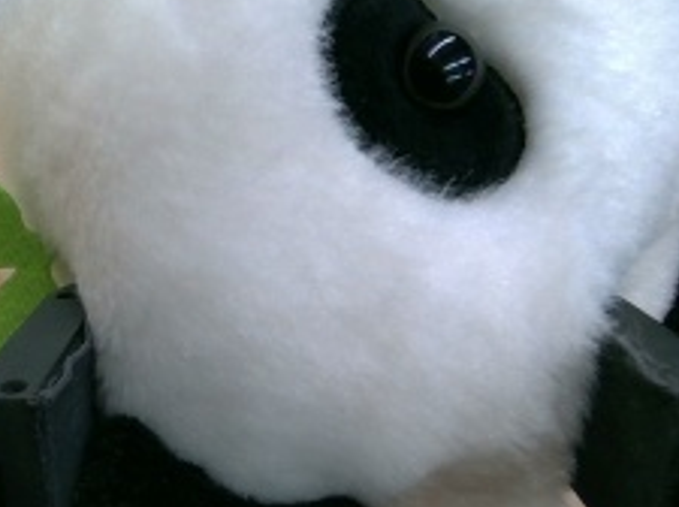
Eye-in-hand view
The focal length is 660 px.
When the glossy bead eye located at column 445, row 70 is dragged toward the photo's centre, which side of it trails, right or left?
right

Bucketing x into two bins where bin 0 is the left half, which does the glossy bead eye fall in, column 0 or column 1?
column 1

